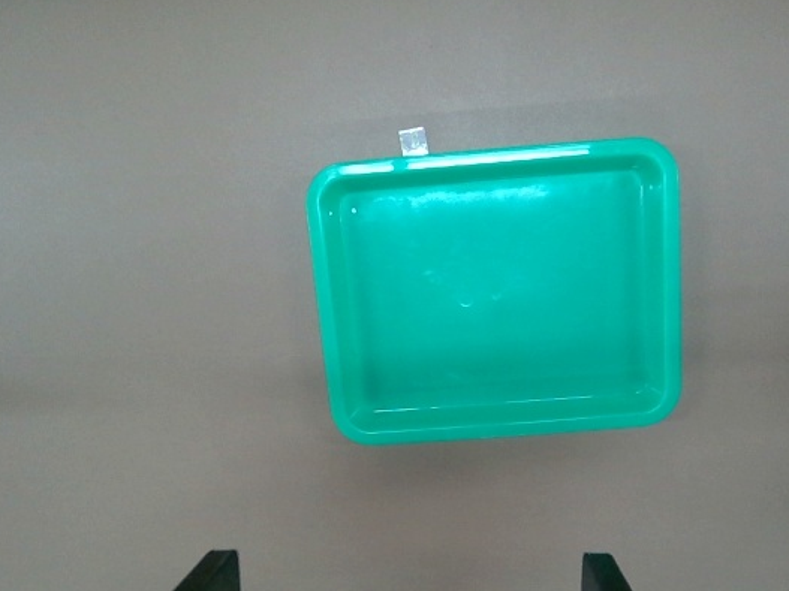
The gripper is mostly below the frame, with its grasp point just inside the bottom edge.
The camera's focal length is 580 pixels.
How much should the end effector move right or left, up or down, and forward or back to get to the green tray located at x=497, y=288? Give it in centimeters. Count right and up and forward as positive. 5.6, 8.3, 40.2
